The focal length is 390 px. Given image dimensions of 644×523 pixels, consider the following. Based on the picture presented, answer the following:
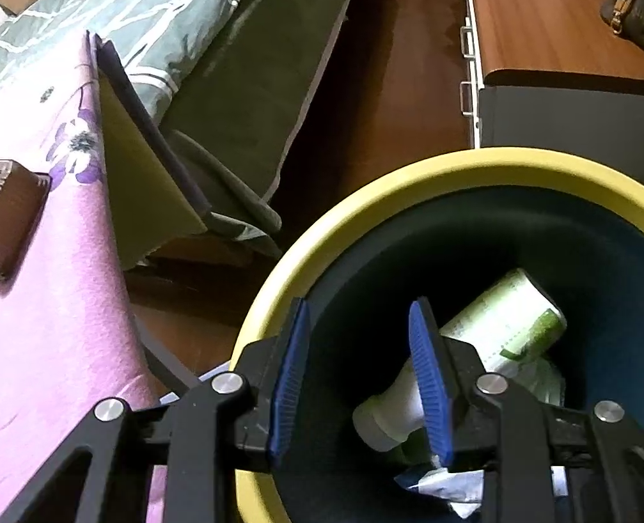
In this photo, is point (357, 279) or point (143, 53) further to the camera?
point (143, 53)

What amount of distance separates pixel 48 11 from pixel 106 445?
246.2cm

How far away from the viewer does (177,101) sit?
56.9 centimetres

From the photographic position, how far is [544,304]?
0.201 meters

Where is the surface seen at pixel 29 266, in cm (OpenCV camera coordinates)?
(-15.6, 0.8, 16.7)

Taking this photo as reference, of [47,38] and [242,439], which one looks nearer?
[242,439]

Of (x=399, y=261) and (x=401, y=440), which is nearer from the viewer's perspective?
(x=399, y=261)

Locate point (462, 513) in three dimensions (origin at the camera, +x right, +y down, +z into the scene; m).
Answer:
(0.096, 0.188, 0.231)

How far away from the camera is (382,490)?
0.756 feet

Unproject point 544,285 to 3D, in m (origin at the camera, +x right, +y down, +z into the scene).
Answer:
(0.136, 0.018, 0.215)

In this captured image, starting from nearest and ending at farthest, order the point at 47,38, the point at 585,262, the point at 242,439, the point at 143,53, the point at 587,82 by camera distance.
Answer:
the point at 242,439 < the point at 585,262 < the point at 587,82 < the point at 143,53 < the point at 47,38

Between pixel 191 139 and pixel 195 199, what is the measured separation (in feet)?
0.389

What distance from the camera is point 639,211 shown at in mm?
141

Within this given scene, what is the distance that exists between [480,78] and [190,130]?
17.95 inches

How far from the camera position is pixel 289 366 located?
91 millimetres

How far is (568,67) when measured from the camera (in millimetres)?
343

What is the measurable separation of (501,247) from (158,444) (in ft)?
0.638

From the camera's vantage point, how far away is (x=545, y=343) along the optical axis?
0.209 m

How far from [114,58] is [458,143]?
987 millimetres

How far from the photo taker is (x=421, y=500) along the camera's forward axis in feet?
0.788

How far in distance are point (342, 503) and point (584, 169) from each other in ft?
0.705

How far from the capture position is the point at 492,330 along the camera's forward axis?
214mm

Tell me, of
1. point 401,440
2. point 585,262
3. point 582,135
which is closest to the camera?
point 585,262
